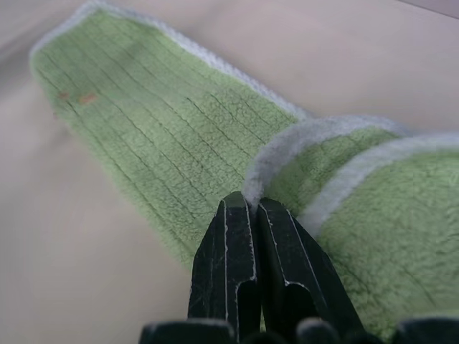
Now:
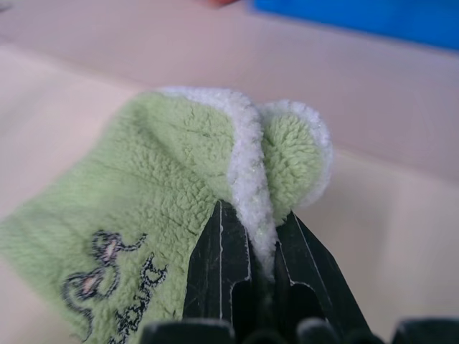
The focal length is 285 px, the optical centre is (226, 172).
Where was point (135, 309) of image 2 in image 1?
out of view
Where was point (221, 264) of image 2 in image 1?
on the gripper
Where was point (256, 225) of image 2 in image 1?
moved
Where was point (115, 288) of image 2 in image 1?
out of view
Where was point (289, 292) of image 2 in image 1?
on the gripper
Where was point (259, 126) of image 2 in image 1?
moved
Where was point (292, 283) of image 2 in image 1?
on the gripper
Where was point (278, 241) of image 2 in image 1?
on the gripper
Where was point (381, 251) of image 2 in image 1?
out of view
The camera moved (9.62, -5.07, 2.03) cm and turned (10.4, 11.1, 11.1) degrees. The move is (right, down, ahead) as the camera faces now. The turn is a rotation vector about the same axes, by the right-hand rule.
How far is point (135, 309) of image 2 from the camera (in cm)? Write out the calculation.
Match in image 1: out of view, so can't triangulate
Depth by eye ≈ 8.8 cm
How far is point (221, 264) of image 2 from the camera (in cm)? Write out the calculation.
Match in image 1: it moves with the camera, so can't triangulate
Depth by eye ≈ 6.2 cm
